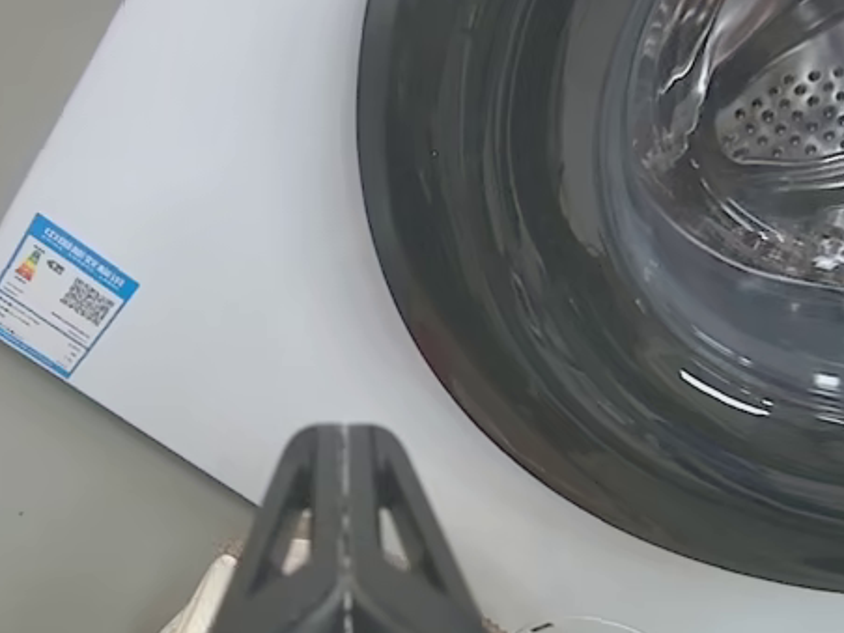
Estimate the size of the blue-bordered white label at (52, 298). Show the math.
Actual span: about 6.6 cm
Edges: (8, 267), (101, 333)
Span in the image = sqrt((101 - 8)^2 + (333 - 267)^2) = 114 px
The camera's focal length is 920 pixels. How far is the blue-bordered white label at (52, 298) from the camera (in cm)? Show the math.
Distance = focal length * actual span / span in the image = 920 * 6.6 / 114 = 53.3 cm
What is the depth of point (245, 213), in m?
0.474
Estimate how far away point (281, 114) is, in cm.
43.9
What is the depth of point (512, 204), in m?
0.424
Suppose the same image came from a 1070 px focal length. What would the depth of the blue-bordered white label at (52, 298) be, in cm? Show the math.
Distance = focal length * actual span / span in the image = 1070 * 6.6 / 114 = 61.9 cm
